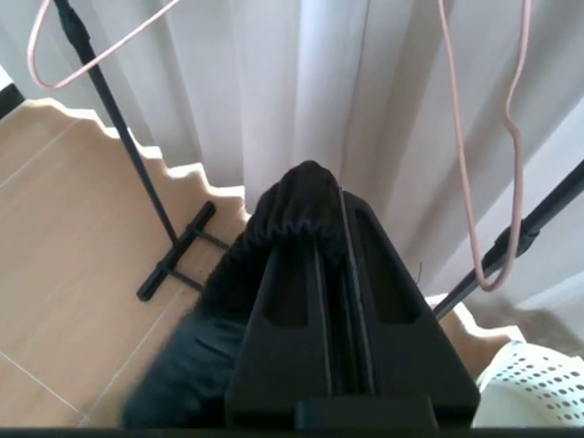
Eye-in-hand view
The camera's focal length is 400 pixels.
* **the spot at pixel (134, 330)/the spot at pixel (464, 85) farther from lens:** The spot at pixel (134, 330).
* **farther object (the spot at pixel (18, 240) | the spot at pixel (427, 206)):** The spot at pixel (18, 240).
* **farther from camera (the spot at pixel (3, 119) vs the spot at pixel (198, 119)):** The spot at pixel (3, 119).
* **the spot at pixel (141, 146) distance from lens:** 158 cm.
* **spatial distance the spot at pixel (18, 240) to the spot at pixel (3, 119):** 62 cm.
